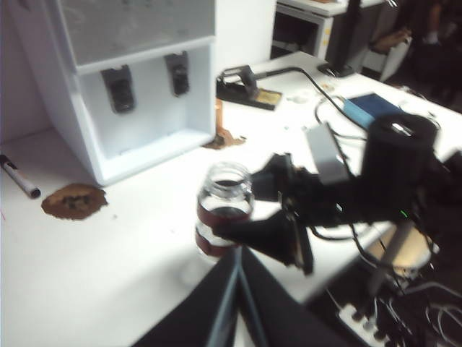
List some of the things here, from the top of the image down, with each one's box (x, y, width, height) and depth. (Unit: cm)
white storage box: [9, 0, 206, 185]; 41.5 cm
black clip: [165, 51, 25, 46]; 54.6 cm
black clip: [101, 65, 34, 48]; 49.8 cm
dark blue notebook: [344, 93, 61, 36]; 74.3 cm
brown wooden coaster: [41, 184, 67, 36]; 56.3 cm
white power strip: [339, 304, 51, 43]; 110.1 cm

